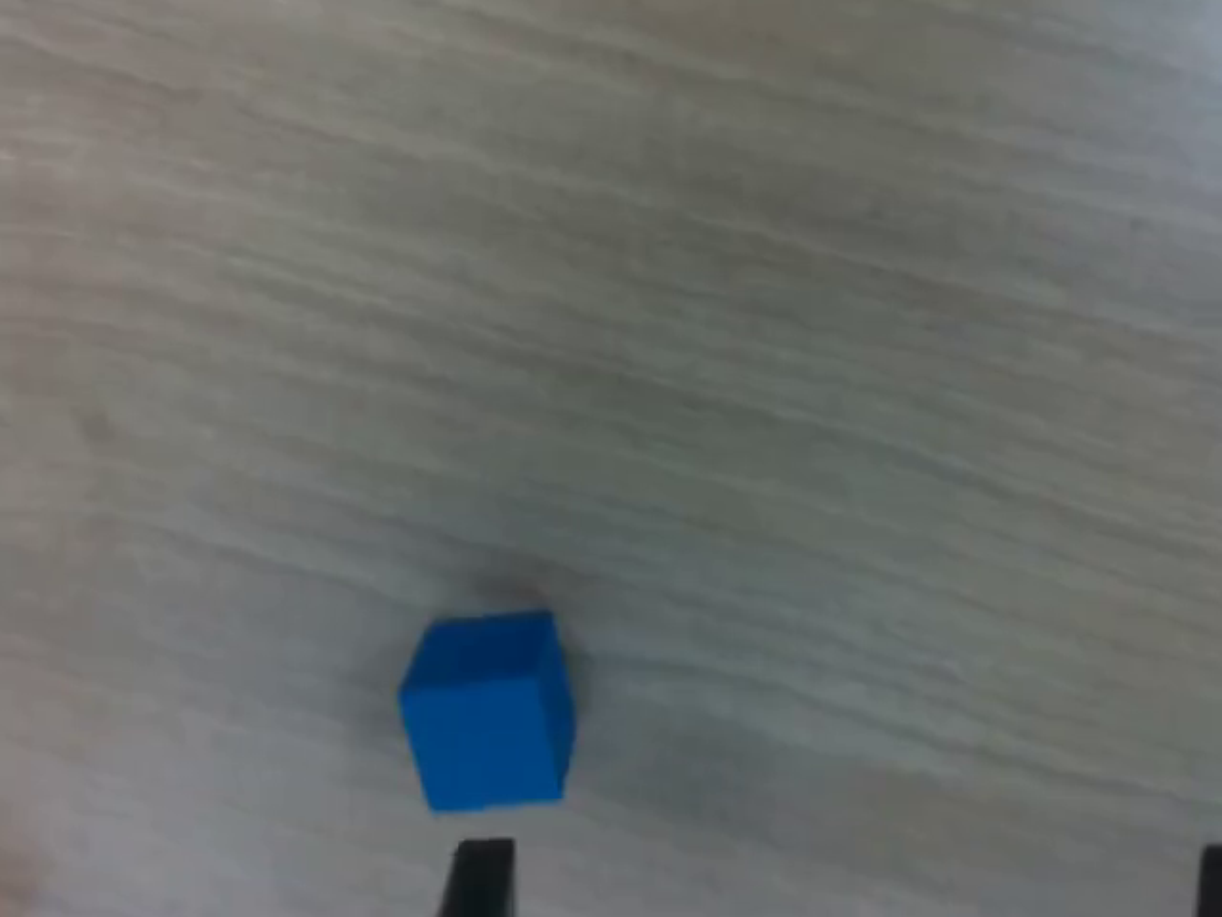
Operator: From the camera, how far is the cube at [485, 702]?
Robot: Approx. 204 millimetres
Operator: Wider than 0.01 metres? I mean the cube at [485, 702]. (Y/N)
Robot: Y
